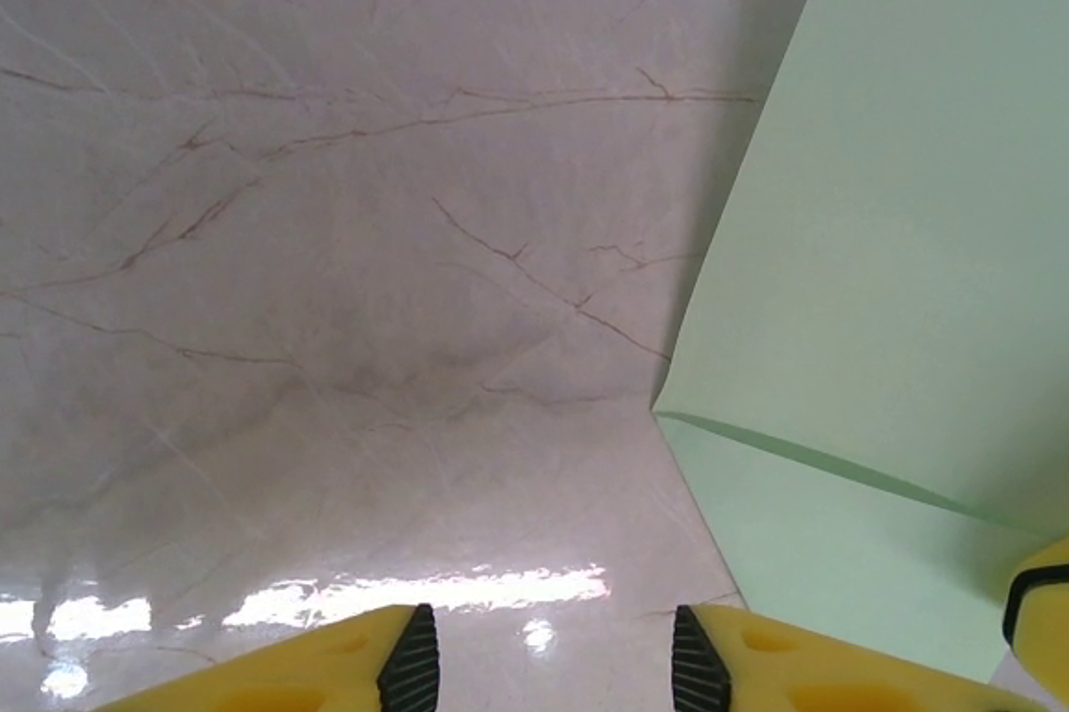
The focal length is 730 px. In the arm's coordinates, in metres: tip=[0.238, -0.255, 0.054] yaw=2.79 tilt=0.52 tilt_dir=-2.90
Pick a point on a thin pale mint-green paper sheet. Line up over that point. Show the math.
Thin pale mint-green paper sheet: at (918, 319)
Where the gripper would land: (461, 537)
Error right in the picture: about 0.093 m
Error up in the picture: about 0.034 m
Picture right, in the arm's axes = (cos(yaw), sin(yaw)) = (cos(2.79), sin(2.79)) = (-0.939, 0.344)
Picture up, in the arm's axes = (-sin(yaw), cos(yaw)) = (-0.344, -0.939)
Move = error right * picture right + error up * picture up = 0.093 * (-0.939, 0.344) + 0.034 * (-0.344, -0.939) = (-0.099, 0.000) m
Target = tip + move = (0.238, -0.255) + (-0.099, 0.000) = (0.139, -0.255) m
Length of the move = sqrt((-0.099)^2 + 0.000^2) = 0.099 m
Lined up before moving (within 0.02 m)? 0.099 >= 0.02, so no
